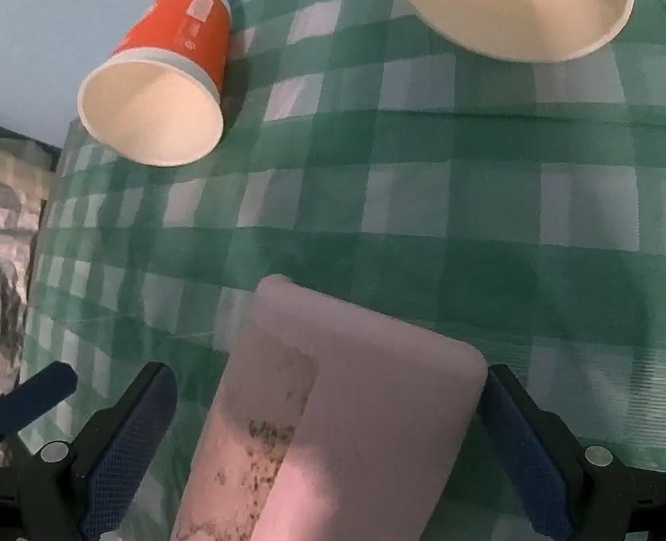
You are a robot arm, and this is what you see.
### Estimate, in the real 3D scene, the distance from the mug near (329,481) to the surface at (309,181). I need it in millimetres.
134 mm

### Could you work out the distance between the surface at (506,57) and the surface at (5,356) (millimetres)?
674 mm

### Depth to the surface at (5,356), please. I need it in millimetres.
457 mm

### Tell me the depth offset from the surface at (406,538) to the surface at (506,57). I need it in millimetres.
53 mm

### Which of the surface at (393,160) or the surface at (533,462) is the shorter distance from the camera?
the surface at (533,462)

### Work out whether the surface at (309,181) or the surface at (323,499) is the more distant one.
the surface at (309,181)

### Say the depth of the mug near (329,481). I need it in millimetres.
78 mm

